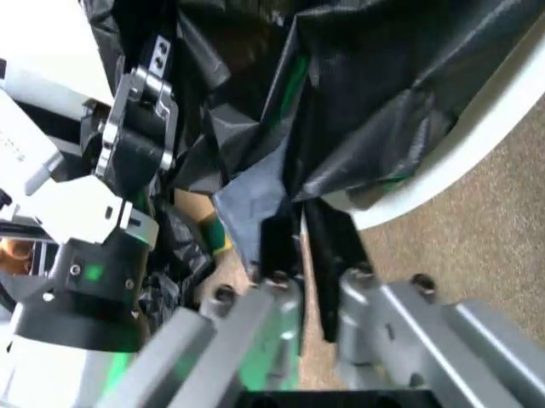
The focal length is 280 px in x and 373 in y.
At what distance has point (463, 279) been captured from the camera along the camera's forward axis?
1.178ft

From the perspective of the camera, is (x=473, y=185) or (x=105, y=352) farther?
(x=473, y=185)

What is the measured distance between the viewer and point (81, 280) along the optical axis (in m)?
0.14

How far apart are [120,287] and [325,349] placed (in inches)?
16.44

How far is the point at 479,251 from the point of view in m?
0.35

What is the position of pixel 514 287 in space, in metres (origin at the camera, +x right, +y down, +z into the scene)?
(0.294, 0.072, 0.322)

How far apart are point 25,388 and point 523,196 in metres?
0.48

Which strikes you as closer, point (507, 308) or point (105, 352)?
point (105, 352)

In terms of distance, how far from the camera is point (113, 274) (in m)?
0.15

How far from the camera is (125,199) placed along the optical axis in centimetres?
16.0

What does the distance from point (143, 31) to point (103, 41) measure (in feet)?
0.09

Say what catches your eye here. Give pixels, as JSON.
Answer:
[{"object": "bag", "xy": [358, 102]}]

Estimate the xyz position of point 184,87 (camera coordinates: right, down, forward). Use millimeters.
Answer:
(-60, -64, 197)

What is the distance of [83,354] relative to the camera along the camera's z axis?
13.8cm

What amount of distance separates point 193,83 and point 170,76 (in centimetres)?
1.7

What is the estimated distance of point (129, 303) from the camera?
159 millimetres

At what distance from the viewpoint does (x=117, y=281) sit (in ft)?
0.51

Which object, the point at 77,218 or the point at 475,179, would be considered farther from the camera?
the point at 475,179
